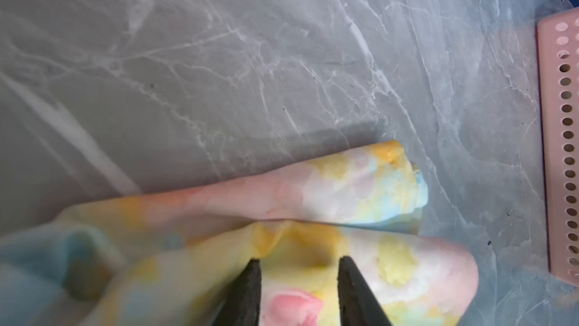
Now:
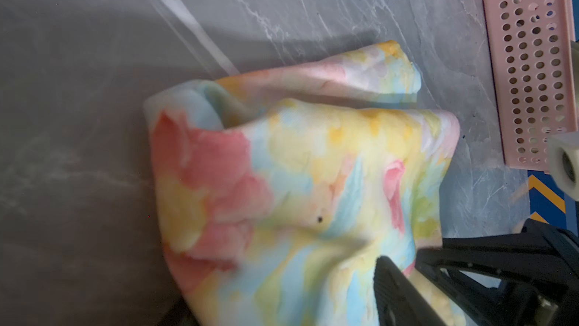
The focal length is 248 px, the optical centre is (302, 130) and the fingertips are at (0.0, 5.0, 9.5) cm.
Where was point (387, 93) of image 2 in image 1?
[369, 218]
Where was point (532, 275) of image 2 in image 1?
out of view
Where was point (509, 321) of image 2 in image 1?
out of view
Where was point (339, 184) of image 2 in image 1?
out of view
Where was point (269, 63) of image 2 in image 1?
[195, 177]
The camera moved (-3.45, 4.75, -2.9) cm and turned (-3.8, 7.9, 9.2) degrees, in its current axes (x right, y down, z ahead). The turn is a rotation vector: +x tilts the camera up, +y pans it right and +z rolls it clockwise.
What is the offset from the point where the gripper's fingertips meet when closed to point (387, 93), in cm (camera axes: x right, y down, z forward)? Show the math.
In image 1: (369, 218)
Lens distortion: small
Corrected for the turn = (369, 218) rotated by (3.8, -7.9, -9.2) degrees = (344, 189)
Parallax in y = 189 − 93 = 96 px
Pixels from centre = 189 − 130 = 59 px
Depth = (focal length × move down − pixels from centre × move ahead) / parallax = (248 × 4.75 − 59 × (-2.9)) / 96 = (1178 − (-171.1)) / 96 = 1349.1 / 96 = 14.1 cm
Right of the camera = (x − centre x) × depth / focal length = (387 − 302) × 14.1 / 248 = 4.8 cm
Down from the camera = (y − centre y) × depth / focal length = (93 − 130) × 14.1 / 248 = -2.1 cm
From the fingertips = (right, down, depth) − fingertips = (4.8, -2.1, 14.1) − (0.0, 5.0, 9.5) = (4.8, -7.1, 4.6) cm
Is that point where the fingertips would close? no
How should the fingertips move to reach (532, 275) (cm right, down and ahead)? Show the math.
In image 1: out of view, so can't triangulate
Depth ≈ 14.4 cm
Right of the camera ≈ 13.4 cm
Down from the camera ≈ 7.9 cm
From the fingertips = (right, down, depth) − fingertips = (13.4, 7.9, 14.4) − (0.0, 5.0, 9.5) = (13.4, 2.9, 4.9) cm
Is that point where the fingertips would close? no
